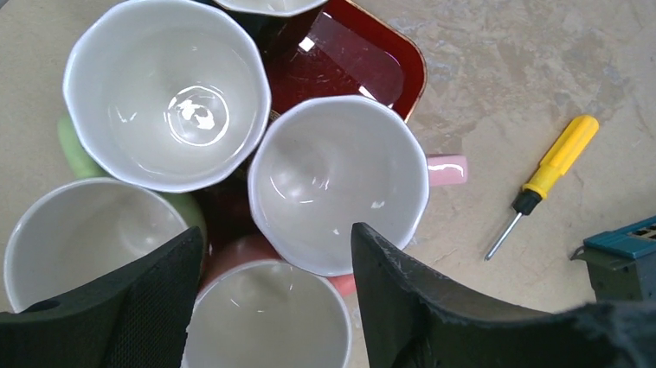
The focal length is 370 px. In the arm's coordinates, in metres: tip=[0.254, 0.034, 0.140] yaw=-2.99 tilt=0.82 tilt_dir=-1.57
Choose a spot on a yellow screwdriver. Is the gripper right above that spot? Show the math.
Yellow screwdriver: pixel (582, 129)
Going straight down, the gripper lands at: (274, 222)
Gap right in the image ~ 0.258 m
Gap up in the image ~ 0.055 m
Image right, in the arm's axes = (cos(yaw), sin(yaw)) = (cos(-2.99), sin(-2.99)) = (-0.989, -0.151)
Image up, in the arm's axes = (-sin(yaw), cos(yaw)) = (0.151, -0.989)
Move = gap right * image right + gap up * image up = 0.258 * (-0.989, -0.151) + 0.055 * (0.151, -0.989) = (-0.247, -0.093) m
New position = tip + move = (0.254, 0.034) + (-0.247, -0.093) = (0.007, -0.059) m
Length of the move = sqrt((-0.247)**2 + (-0.093)**2) = 0.264 m
Lined up (within 0.02 m)? 0.264 >= 0.02, so no
